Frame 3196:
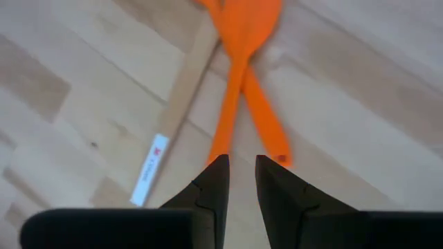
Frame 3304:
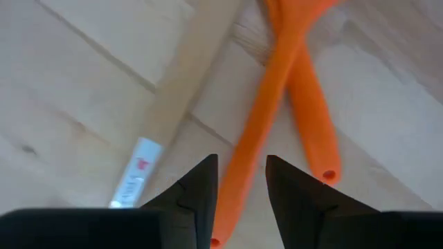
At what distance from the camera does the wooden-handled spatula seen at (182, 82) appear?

About 12.0 cm.

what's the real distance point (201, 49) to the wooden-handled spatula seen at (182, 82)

About 2.0 cm.

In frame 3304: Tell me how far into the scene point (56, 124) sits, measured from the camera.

About 13.0 cm.

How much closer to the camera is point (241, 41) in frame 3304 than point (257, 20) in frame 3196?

4.3 cm.

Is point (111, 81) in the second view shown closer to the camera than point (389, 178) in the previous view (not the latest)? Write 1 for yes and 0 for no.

1

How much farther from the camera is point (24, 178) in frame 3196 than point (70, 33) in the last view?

12.4 cm.

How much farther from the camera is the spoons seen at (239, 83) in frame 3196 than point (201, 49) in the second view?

5.7 cm.

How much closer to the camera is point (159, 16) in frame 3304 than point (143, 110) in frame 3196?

8.8 cm.

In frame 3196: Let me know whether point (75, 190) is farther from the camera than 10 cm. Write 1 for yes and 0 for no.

1

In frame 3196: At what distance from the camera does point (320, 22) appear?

About 16.2 cm.

